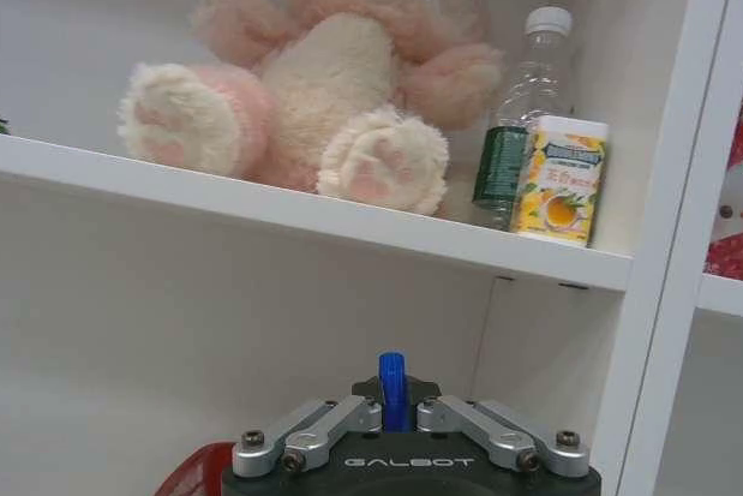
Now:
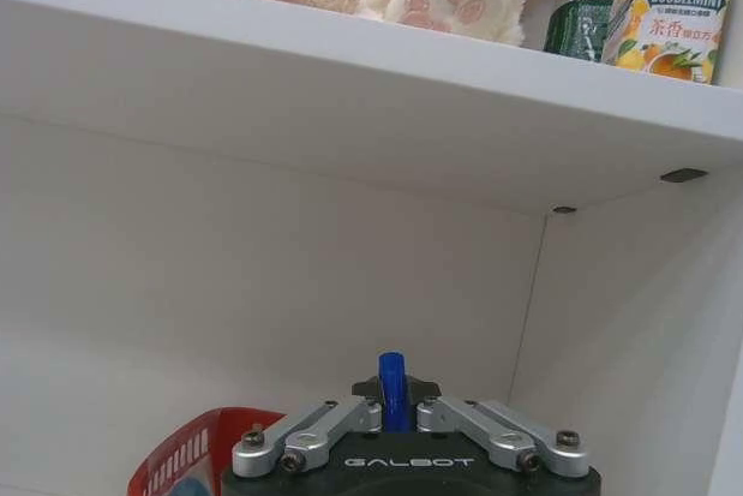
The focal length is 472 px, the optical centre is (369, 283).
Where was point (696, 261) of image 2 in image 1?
[578, 356]
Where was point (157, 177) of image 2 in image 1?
[157, 241]
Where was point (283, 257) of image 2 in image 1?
[268, 311]
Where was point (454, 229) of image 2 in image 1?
[415, 288]
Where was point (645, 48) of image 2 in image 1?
[542, 191]
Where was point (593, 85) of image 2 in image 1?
[487, 246]
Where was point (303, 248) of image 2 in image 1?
[284, 303]
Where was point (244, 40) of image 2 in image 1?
[232, 212]
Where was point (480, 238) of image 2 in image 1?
[438, 295]
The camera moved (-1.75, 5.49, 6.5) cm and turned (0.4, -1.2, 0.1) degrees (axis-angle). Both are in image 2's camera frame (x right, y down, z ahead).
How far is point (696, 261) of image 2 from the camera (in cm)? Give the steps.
Same point in image 1: (578, 356)
Lens distortion: small
With the camera's turn undone = (578, 356) rotated by (-0.4, 1.2, -0.1) degrees = (590, 360)
Shift in x = 590 - 696 = -106 px
Pixels from centre = 590 - 369 = 221 px
Depth = (focal length * move right - pixels from centre * move ahead) / shift = (472 * (-1.75) - 221 * 6.5) / (-106) = (-826 - 1436.5) / (-106) = -2262.5 / (-106) = 21.3 cm
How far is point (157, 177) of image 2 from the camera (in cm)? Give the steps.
Same point in image 1: (157, 241)
Lens distortion: small
With the camera's turn undone = (157, 241) rotated by (-0.4, 1.2, -0.1) degrees = (169, 245)
Shift in y = 245 - 177 = 68 px
Pixels from centre = 245 - 283 = -38 px
Depth = (focal length * move down - pixels from centre * move ahead) / shift = (472 * 5.49 - (-38) * 6.5) / 68 = (2591.28 - (-247)) / 68 = 2838.28 / 68 = 41.7 cm
